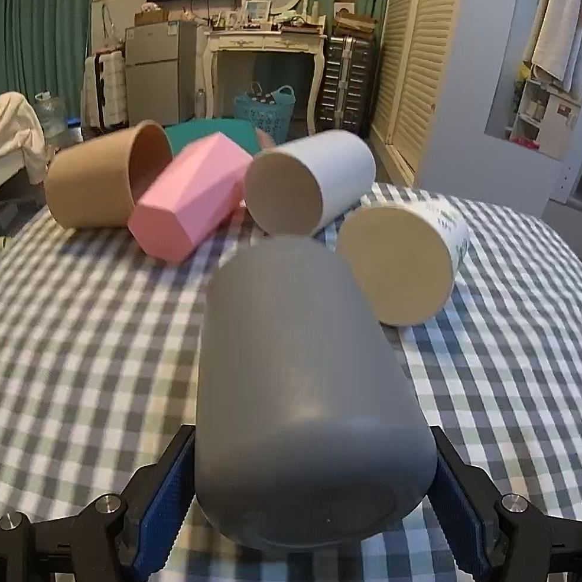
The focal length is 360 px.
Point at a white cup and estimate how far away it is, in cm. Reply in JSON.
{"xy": [309, 187], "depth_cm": 22.4}
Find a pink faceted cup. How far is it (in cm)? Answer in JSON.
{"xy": [188, 204], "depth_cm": 21.1}
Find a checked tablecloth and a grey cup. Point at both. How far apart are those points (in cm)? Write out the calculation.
Checked tablecloth: pixel (46, 358), depth: about 16.7 cm
Grey cup: pixel (306, 399), depth: about 8.2 cm
Difference across the image: about 14.9 cm
Depth difference = 16.7 - 8.2 = 8.5 cm
Straight-line distance = sqrt(difference across the image^2 + depth difference^2) = sqrt(14.9^2 + 8.5^2) = 17.2 cm
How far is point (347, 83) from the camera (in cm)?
185.0
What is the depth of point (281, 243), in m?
0.136
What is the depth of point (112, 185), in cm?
21.1
